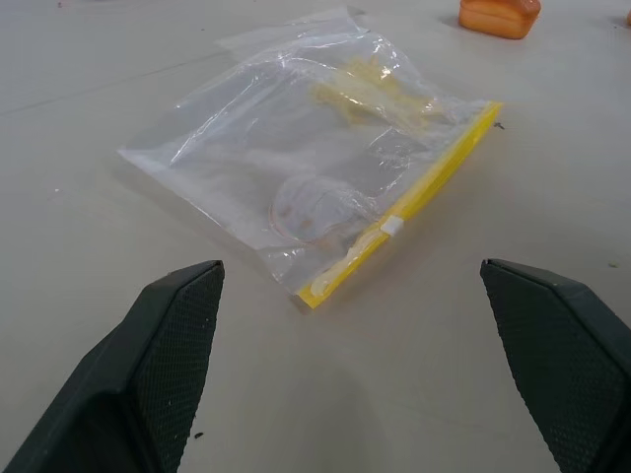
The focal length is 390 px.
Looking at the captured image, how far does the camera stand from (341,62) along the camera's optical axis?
0.293m

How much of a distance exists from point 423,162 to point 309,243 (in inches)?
3.66

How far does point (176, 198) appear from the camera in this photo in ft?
0.624

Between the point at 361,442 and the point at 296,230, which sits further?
the point at 296,230

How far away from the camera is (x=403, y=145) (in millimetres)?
234

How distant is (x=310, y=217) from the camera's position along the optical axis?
189mm

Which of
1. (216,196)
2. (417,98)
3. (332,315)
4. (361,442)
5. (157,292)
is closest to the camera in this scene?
(157,292)

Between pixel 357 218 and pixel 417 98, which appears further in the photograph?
pixel 417 98

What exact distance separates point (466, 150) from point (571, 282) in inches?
7.00

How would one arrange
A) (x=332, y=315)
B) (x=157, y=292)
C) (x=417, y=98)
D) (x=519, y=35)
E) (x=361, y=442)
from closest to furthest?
(x=157, y=292), (x=361, y=442), (x=332, y=315), (x=417, y=98), (x=519, y=35)

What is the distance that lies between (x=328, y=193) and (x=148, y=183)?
0.300 ft

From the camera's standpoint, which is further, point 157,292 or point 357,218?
point 357,218

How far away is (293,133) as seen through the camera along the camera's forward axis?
232mm

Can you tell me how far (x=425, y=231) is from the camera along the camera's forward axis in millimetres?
189

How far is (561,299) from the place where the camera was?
0.071 m

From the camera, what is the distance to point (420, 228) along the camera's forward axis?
0.190 m

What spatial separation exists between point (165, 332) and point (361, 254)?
11.7 centimetres

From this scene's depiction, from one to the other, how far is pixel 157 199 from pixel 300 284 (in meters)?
0.084

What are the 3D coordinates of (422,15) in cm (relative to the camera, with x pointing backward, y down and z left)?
(-40.9, -24.0, -11.3)

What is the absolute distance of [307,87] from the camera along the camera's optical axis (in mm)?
265

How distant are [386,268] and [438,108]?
147 mm

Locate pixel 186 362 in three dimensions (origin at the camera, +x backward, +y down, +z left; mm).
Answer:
(-75, 23, 25)

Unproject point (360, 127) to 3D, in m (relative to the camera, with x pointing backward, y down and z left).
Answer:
(-0.242, -0.070, -0.027)
